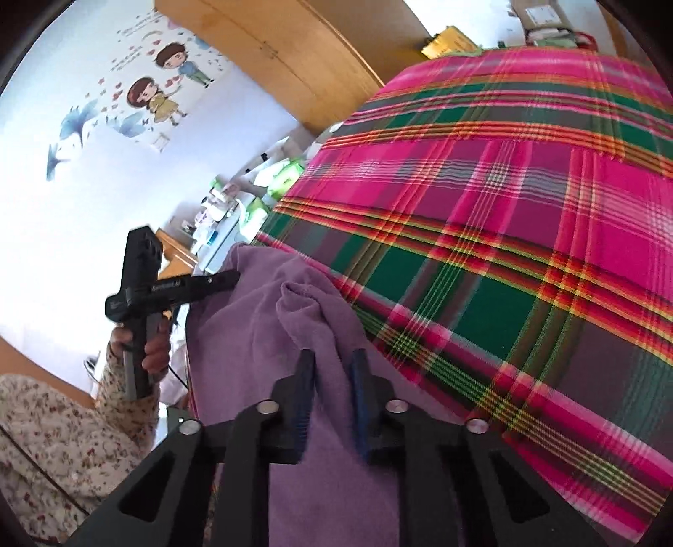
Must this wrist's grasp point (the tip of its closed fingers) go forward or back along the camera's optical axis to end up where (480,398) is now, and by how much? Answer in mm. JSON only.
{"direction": "back", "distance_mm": 27}

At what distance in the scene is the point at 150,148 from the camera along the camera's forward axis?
1.037 meters

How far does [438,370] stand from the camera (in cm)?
12.4

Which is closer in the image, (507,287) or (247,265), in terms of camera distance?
(507,287)

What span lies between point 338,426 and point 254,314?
12.7 centimetres

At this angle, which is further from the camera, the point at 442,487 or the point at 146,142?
the point at 146,142

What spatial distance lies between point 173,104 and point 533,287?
5.646ft

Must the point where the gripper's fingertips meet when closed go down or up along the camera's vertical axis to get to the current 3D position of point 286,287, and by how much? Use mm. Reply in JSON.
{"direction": "up", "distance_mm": 38}

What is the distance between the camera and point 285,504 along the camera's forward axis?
4.46 inches

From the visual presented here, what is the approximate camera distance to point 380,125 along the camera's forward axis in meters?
0.301

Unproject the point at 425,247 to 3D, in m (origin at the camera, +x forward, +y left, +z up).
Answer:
(0.166, -0.061, 0.028)

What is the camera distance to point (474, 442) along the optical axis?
0.060 metres

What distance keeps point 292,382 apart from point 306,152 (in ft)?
2.937

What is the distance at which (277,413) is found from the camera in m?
0.077

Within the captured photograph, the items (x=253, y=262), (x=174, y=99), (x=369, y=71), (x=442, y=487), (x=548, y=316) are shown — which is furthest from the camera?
(x=174, y=99)

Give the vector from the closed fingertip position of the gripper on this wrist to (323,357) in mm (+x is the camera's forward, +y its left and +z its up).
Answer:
(4, 7, 1)

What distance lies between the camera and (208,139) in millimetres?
1207

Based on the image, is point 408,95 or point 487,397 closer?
point 487,397

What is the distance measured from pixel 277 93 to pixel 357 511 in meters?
1.714

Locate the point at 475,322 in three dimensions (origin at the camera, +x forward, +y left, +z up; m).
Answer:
(0.122, -0.073, -0.018)

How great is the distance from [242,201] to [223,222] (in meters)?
0.129

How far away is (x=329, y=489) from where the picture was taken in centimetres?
10.4

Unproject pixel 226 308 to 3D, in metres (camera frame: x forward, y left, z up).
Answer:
(0.256, 0.115, -0.020)

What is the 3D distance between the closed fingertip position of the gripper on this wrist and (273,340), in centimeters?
7.0

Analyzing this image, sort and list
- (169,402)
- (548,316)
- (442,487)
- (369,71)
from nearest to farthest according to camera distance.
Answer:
(442,487) → (548,316) → (369,71) → (169,402)

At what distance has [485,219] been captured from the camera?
5.62 inches

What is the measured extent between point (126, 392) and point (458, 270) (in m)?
0.374
